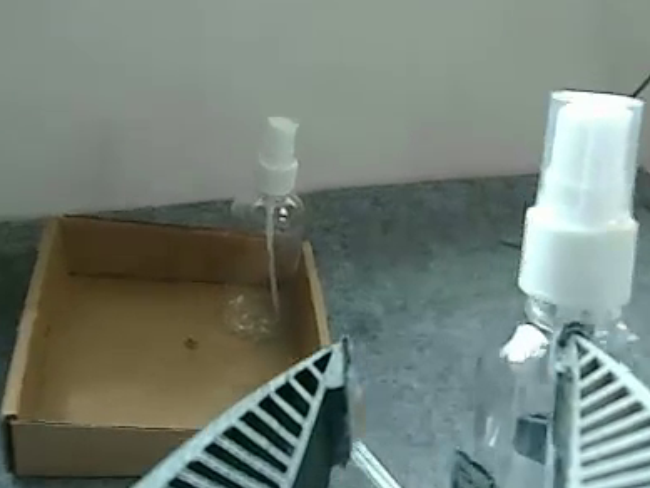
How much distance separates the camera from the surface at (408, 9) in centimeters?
approximately 54.2 cm
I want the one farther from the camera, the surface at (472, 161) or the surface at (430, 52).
the surface at (472, 161)
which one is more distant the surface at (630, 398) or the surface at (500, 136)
the surface at (500, 136)
